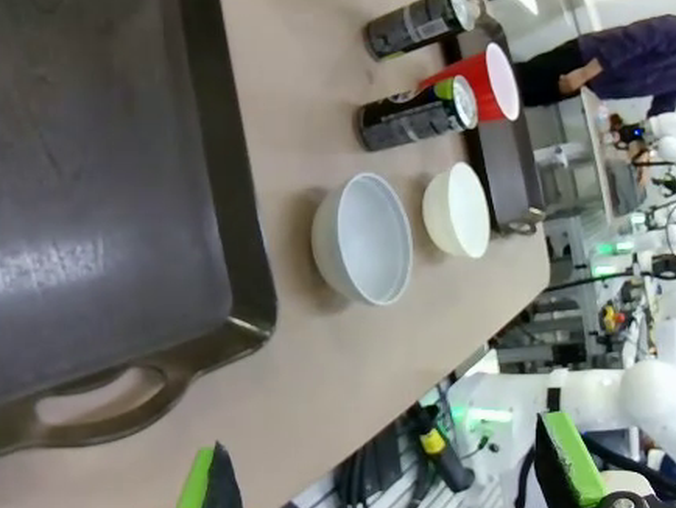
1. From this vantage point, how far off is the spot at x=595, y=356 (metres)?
2.430 m.
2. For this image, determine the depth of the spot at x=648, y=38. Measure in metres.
1.916 m.
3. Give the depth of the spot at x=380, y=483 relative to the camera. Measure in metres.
0.743 m.
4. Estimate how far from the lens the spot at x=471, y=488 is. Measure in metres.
0.976 m.
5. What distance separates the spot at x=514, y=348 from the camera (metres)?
2.680 m.
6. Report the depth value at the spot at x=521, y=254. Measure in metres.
0.956 m.
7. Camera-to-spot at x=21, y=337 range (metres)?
0.261 m.
